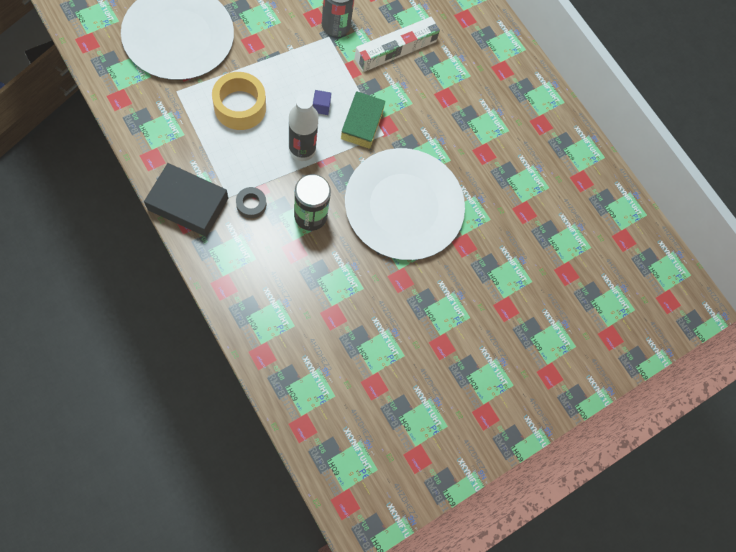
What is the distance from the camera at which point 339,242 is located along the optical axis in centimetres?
138.6

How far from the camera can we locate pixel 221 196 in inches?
52.88

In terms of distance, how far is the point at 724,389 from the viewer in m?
2.37

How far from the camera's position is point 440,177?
4.728 feet

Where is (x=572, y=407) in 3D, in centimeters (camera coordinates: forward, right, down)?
(133.4, 38.6, 24.8)

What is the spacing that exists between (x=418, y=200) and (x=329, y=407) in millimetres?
451

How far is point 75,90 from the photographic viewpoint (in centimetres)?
242.9

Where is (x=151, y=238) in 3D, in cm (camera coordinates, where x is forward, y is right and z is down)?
(231.6, -71.0, -12.4)

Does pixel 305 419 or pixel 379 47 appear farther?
pixel 379 47

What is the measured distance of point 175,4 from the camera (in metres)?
1.50

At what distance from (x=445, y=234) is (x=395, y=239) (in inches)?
3.97

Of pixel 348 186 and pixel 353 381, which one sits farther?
pixel 348 186

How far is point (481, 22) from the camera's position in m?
1.59

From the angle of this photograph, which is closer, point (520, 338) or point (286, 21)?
point (520, 338)

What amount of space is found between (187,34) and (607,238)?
0.98 metres

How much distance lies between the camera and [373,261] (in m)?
1.38

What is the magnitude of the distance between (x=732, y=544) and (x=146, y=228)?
2122 millimetres
